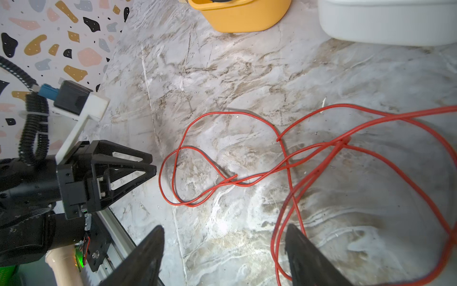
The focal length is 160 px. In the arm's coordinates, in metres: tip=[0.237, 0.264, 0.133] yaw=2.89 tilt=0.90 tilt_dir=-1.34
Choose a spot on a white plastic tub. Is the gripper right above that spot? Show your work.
White plastic tub: pixel (394, 22)
Going straight down, the gripper lands at: (272, 212)
Gap right in the image: about 0.130 m
Gap up in the image: about 0.153 m
Image right, in the arm's axes = (cos(yaw), sin(yaw)) = (cos(2.89), sin(2.89)) = (-0.969, 0.249)
Image up, in the arm's axes = (-sin(yaw), cos(yaw)) = (-0.249, -0.969)
Move = gap right * image right + gap up * image up = 0.130 * (-0.969, 0.249) + 0.153 * (-0.249, -0.969) = (-0.164, -0.116) m
Goal = tip + move = (0.237, 0.264) + (-0.164, -0.116) = (0.073, 0.148) m
Distance to move = sqrt((-0.164)^2 + (-0.116)^2) = 0.201 m
Lined up (within 0.02 m)? 0.201 >= 0.02, so no
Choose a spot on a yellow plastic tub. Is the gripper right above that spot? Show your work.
Yellow plastic tub: pixel (235, 16)
Going straight down, the gripper lands at: (272, 212)
Gap right in the image: about -0.015 m
Gap up in the image: about 0.244 m
Image right, in the arm's axes = (cos(yaw), sin(yaw)) = (cos(2.89), sin(2.89)) = (-0.969, 0.249)
Image up, in the arm's axes = (-sin(yaw), cos(yaw)) = (-0.249, -0.969)
Move = gap right * image right + gap up * image up = -0.015 * (-0.969, 0.249) + 0.244 * (-0.249, -0.969) = (-0.046, -0.240) m
Goal = tip + move = (0.237, 0.264) + (-0.046, -0.240) = (0.191, 0.024) m
Distance to move = sqrt((-0.046)^2 + (-0.240)^2) = 0.244 m
Lined up (within 0.02 m)? 0.244 >= 0.02, so no
